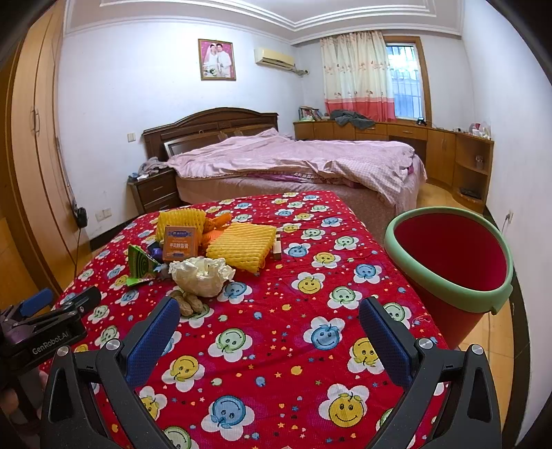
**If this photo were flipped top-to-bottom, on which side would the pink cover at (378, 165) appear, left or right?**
right

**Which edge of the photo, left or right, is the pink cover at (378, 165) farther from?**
left

